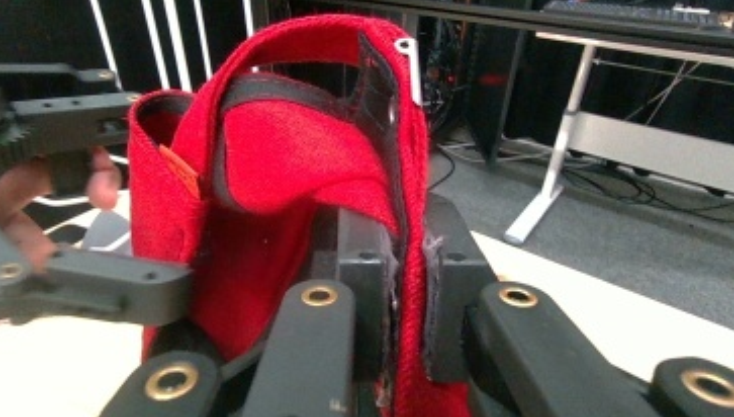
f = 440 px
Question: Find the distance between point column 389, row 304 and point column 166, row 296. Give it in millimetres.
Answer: ~67 millimetres

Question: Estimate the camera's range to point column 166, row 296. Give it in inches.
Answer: ~4.6 inches

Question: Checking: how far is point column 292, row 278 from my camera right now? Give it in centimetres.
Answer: ~14.3 centimetres

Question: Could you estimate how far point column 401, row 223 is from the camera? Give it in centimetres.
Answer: ~9.1 centimetres

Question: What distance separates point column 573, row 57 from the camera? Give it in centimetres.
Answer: ~192.8 centimetres

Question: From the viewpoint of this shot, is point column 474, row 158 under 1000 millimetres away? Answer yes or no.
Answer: No

